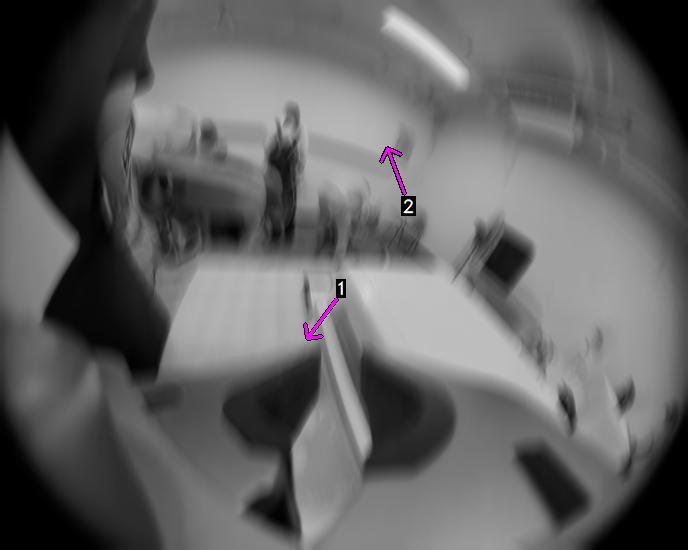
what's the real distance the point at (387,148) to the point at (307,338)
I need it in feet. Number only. 11.4
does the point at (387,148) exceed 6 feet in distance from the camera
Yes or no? Yes
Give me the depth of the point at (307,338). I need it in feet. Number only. 1.3
